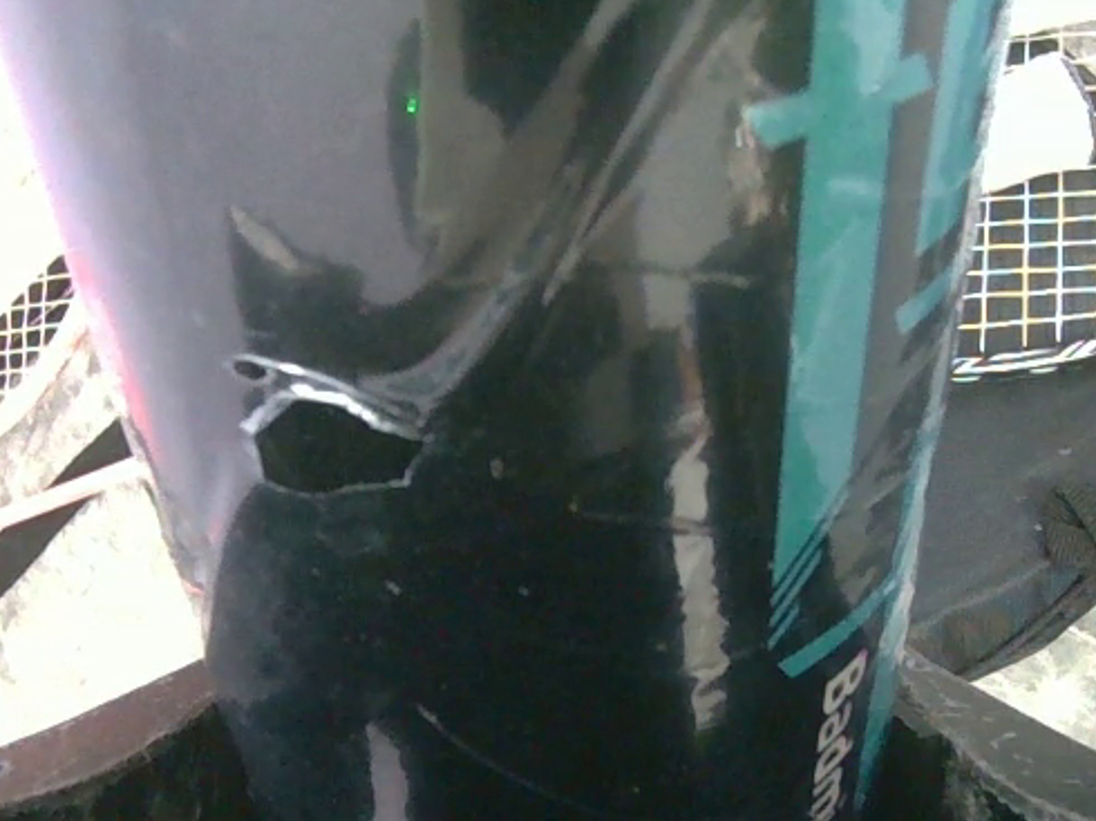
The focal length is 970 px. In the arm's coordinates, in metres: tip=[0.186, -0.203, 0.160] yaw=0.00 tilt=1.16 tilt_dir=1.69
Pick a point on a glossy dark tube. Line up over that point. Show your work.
Glossy dark tube: pixel (513, 202)
Spot straight below the gripper: (593, 600)
Offset right in the picture ≈ 0.027 m (as if seen from straight overhead; perspective puts the point's pixel left of the landing spot)
Offset up in the picture ≈ 0.008 m
Picture right, in the arm's axes = (cos(yaw), sin(yaw)) = (cos(0.00), sin(0.00)) = (1.000, 0.000)
Picture up, in the arm's axes = (-sin(yaw), cos(yaw)) = (0.000, 1.000)
Move = offset right × picture right + offset up × picture up = 0.027 × (1.000, 0.000) + 0.008 × (0.000, 1.000) = (0.027, 0.008) m
Goal = tip + move = (0.186, -0.203) + (0.027, 0.008) = (0.213, -0.195) m
Distance to move = √(0.027² + 0.008²) = 0.028 m
Already lined up (within 0.02 m)? 0.028 ≥ 0.02, so no
